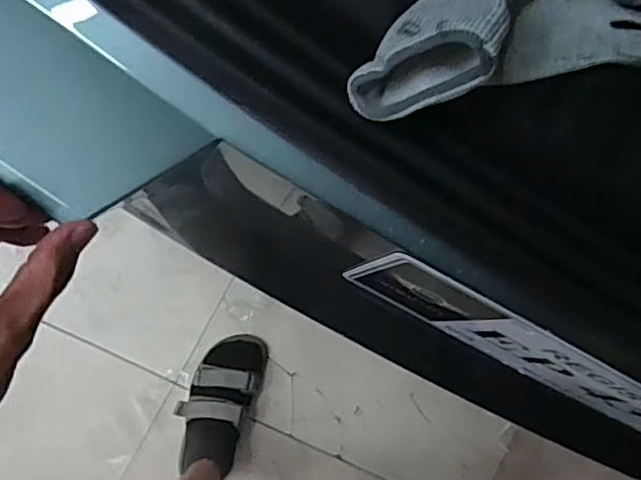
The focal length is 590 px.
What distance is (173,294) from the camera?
3.375ft

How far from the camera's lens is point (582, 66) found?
0.246 meters

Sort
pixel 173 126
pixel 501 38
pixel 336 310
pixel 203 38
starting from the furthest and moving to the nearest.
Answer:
pixel 336 310
pixel 173 126
pixel 203 38
pixel 501 38

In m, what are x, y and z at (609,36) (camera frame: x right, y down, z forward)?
(0.129, -0.091, 0.247)

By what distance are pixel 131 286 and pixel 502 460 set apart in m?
0.760

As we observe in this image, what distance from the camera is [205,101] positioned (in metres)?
0.294

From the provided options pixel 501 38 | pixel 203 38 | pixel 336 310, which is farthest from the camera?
pixel 336 310

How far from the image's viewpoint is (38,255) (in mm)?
268

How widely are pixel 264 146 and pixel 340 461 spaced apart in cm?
92.5

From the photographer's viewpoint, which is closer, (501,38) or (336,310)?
(501,38)

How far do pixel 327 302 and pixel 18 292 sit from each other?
0.283 m

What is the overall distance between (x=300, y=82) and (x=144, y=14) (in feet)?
0.248

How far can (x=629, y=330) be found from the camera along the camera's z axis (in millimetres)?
306

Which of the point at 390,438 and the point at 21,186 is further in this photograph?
the point at 390,438

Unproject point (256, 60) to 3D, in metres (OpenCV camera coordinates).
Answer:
(-0.028, -0.082, 0.269)

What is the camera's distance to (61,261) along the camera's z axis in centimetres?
27.1

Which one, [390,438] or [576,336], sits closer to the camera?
[576,336]

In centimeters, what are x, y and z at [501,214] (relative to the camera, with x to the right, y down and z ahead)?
(9.2, -1.3, 28.7)

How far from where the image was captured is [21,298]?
0.855ft

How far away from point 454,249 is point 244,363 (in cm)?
76.4

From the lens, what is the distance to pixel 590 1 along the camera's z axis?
0.252m

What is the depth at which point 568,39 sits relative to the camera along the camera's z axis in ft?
0.811

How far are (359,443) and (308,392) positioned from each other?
0.442 ft
